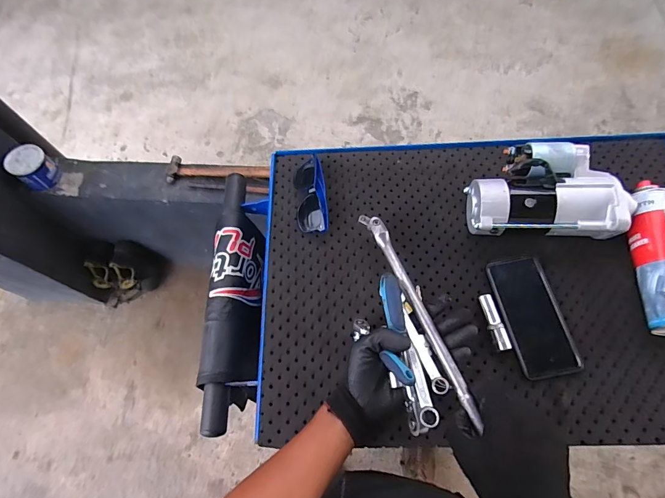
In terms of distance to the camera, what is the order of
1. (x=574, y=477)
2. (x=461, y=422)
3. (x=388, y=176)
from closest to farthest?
(x=461, y=422) < (x=388, y=176) < (x=574, y=477)

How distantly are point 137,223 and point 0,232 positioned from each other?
15.81 inches

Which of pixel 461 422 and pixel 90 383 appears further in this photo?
pixel 90 383

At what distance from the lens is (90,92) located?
2.250m

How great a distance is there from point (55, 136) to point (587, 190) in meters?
2.470

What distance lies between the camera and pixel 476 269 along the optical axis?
22.56 inches

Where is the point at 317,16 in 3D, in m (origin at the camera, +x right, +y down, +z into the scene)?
(-0.095, -1.486, 2.419)

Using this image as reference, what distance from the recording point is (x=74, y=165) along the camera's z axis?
1234 millimetres

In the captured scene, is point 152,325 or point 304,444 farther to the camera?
point 152,325

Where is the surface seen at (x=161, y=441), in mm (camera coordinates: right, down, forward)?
(-624, 700, 1374)

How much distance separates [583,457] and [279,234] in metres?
1.379

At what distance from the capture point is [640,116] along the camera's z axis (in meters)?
1.846

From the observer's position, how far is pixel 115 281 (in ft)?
4.934

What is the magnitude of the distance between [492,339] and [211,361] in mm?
403

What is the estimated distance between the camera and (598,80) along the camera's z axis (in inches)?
77.23

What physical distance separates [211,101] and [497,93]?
1.572 meters

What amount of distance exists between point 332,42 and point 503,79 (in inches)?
39.38

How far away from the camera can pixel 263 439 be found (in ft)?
1.585

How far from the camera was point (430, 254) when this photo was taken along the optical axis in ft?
1.922

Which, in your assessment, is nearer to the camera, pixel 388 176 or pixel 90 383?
pixel 388 176

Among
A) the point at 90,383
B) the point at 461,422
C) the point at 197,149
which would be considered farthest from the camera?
the point at 197,149

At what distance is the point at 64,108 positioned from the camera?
7.260 ft

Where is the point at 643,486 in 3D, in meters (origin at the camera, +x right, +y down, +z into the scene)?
(1.032, 0.789, 1.261)
